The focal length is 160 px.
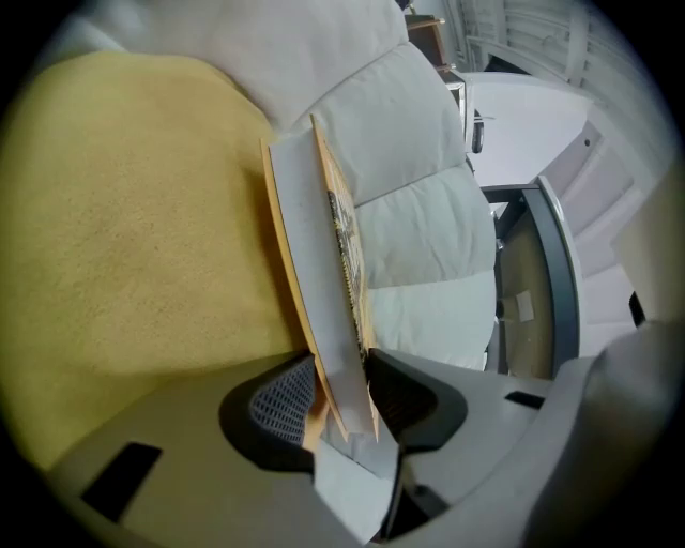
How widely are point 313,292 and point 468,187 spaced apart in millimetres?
328

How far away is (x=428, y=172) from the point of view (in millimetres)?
205

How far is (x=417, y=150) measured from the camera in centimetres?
18.0

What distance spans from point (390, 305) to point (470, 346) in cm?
18.6

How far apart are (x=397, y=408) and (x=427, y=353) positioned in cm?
21.0

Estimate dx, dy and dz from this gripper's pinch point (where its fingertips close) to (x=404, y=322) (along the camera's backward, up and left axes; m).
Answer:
(-0.126, -0.030, -0.091)

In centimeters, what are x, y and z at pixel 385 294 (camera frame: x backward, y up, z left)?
(-24.2, -3.9, -6.9)

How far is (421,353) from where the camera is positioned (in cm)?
22.8

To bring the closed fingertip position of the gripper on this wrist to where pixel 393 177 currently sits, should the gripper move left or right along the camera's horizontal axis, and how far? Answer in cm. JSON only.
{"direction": "right", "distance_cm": 6.4}

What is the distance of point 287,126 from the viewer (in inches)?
4.96

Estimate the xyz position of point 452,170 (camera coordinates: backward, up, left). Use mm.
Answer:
(-215, 167, -188)

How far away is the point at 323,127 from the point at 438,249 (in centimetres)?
22.5

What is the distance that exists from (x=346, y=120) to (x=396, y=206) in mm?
128

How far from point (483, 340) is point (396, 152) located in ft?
1.23

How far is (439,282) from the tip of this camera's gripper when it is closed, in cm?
20.0

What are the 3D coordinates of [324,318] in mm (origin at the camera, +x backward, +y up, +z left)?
(-79, -25, 8)

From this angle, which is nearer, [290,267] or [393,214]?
[290,267]

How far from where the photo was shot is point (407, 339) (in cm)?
23.2

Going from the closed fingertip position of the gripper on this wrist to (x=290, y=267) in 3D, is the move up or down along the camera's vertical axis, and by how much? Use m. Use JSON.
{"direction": "up", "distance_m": 0.055}

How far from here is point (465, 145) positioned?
20.4 cm

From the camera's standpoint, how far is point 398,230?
0.22m

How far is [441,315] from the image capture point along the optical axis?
0.770ft

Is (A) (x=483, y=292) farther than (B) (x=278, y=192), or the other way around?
(A) (x=483, y=292)

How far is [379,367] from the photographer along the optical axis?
7.8cm

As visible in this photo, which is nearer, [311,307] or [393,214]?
[311,307]
